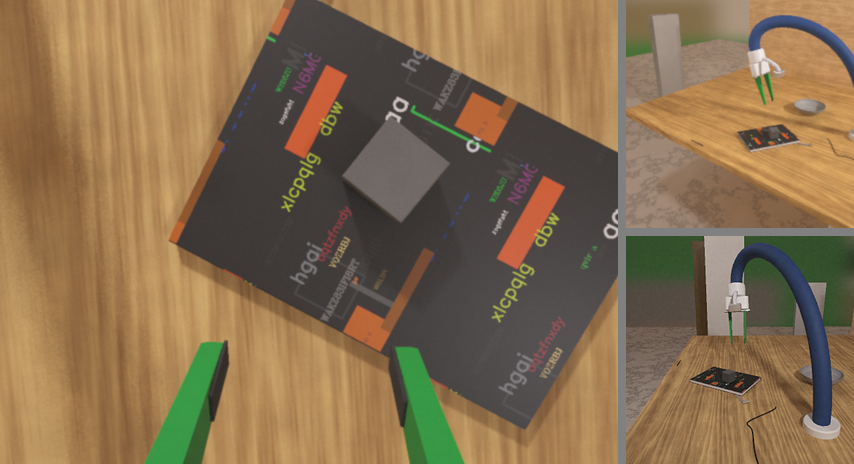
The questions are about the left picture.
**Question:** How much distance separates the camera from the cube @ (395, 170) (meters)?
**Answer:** 0.207 m

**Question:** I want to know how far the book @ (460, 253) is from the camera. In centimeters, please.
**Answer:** 24.1 cm

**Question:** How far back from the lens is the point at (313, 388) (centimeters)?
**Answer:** 26.3 cm

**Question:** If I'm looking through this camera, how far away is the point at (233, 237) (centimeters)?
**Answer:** 24.9 cm

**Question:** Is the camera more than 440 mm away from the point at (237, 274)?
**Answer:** no

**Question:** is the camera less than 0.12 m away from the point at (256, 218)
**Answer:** no

